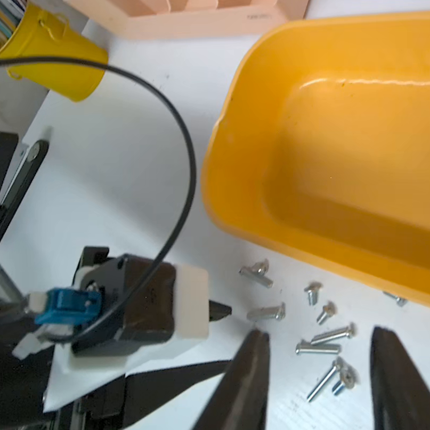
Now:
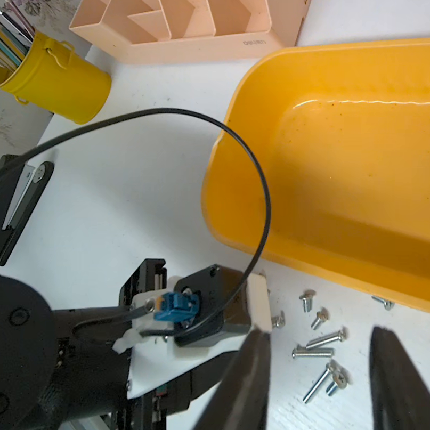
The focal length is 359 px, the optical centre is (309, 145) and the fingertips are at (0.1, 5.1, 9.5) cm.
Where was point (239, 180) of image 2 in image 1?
[241, 164]
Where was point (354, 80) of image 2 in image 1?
[368, 57]
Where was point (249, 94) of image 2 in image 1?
[252, 71]
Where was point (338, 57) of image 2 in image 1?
[350, 31]
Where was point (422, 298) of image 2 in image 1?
out of view
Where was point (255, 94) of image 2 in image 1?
[259, 71]
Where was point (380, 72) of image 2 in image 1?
[396, 48]
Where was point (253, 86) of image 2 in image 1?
[258, 63]
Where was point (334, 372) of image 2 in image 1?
[341, 371]
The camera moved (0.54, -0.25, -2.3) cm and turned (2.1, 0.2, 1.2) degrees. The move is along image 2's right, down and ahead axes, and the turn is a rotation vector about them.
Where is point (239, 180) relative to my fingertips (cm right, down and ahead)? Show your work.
Same point in image 1: (241, 164)
Lens distortion: small
With the camera's turn undone = (241, 164) rotated by (-2.1, -0.2, -1.2) degrees = (240, 179)
Parallax in x = 240 - 239 = 1 px, too small to triangulate
Estimated depth ≈ 33.6 cm
Right of the camera ≈ -6.6 cm
Down from the camera ≈ 3.1 cm
From the fingertips = (right, down, depth) - fingertips = (-6.6, 3.1, 33.6) - (0.1, 5.1, 9.5) = (-6.7, -2.0, 24.1) cm
Would the fingertips close on that exact spot? no
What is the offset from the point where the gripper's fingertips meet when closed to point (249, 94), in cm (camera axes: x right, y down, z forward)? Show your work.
Same point in image 1: (252, 71)
Lens distortion: small
With the camera's turn undone = (252, 71) rotated by (-2.1, -0.2, -1.2) degrees = (250, 86)
Parallax in y = 86 - 94 = -8 px, too small to triangulate
Estimated depth ≈ 33.7 cm
Right of the camera ≈ -5.7 cm
Down from the camera ≈ -4.5 cm
From the fingertips = (right, down, depth) - fingertips = (-5.7, -4.5, 33.7) - (0.1, 5.1, 9.5) = (-5.8, -9.6, 24.2) cm
Would the fingertips close on that exact spot? no
